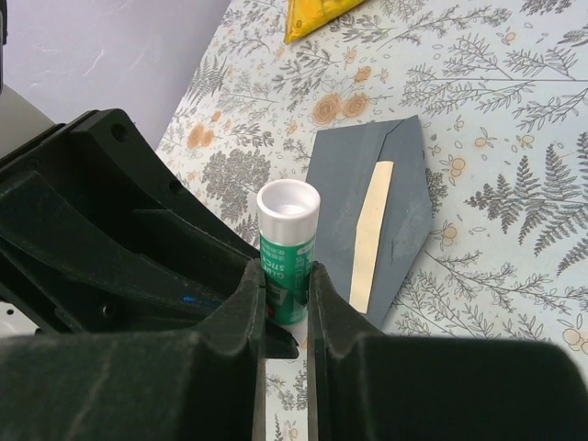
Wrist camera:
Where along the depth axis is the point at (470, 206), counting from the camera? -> The depth is 11.4 inches.
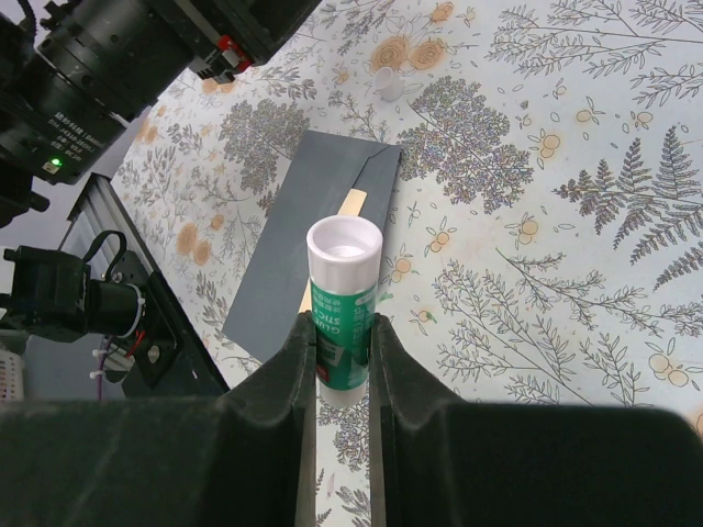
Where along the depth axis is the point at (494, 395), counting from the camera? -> The depth is 10.6 inches.
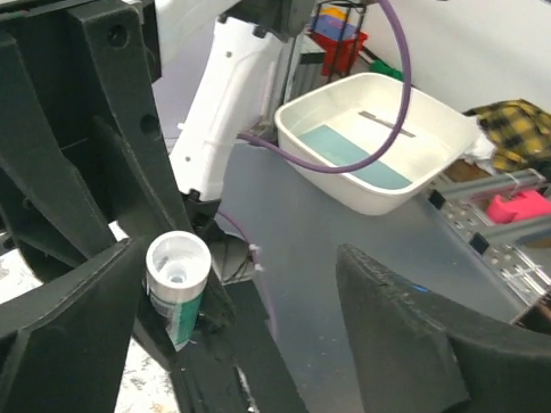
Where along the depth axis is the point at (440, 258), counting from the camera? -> The depth is 28.2 inches.
